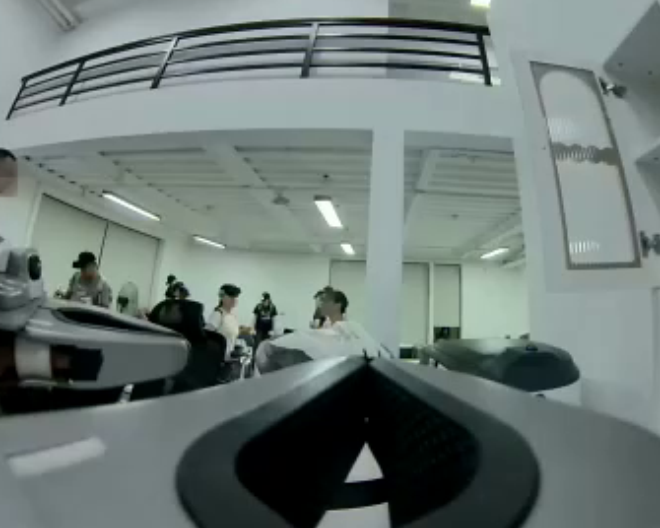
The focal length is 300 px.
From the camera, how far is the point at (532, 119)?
approximately 21.1 inches
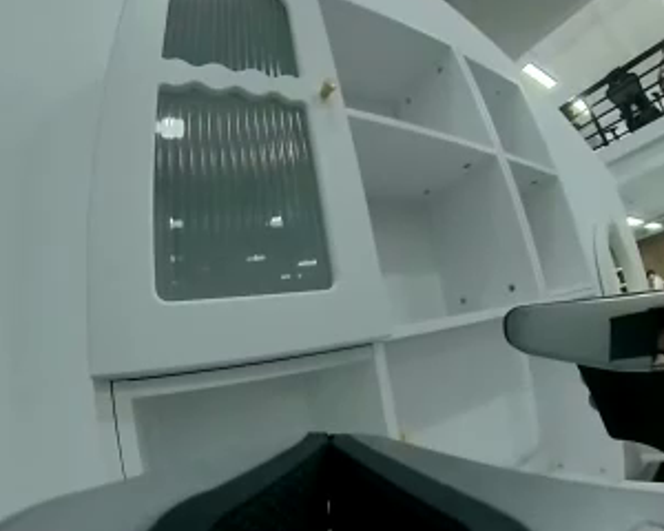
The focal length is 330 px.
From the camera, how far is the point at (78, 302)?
approximately 17.0 inches
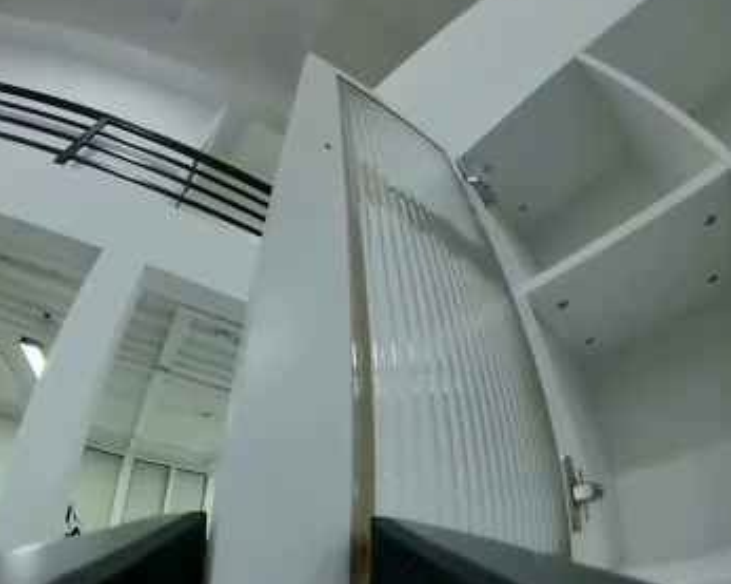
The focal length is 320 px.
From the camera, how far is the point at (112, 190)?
approximately 50.5 inches
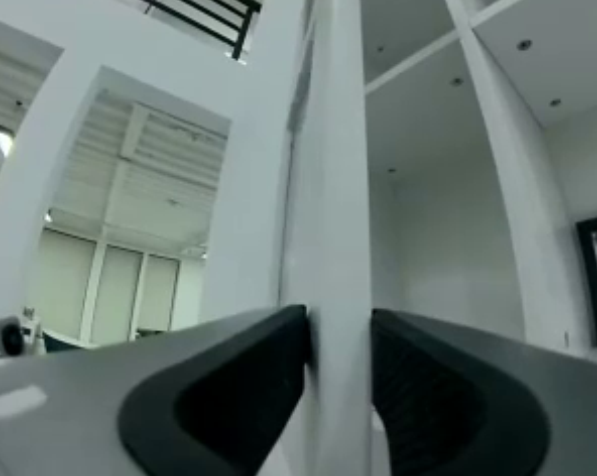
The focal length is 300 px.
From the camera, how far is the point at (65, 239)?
approximately 209.8 inches
